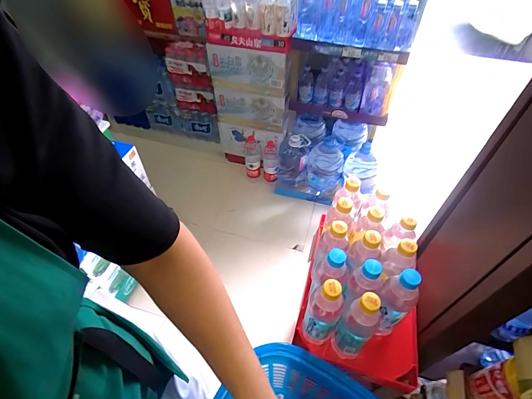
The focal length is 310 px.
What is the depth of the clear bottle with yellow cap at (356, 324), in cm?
55.2
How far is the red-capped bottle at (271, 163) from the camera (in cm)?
177.3
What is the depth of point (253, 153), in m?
1.758
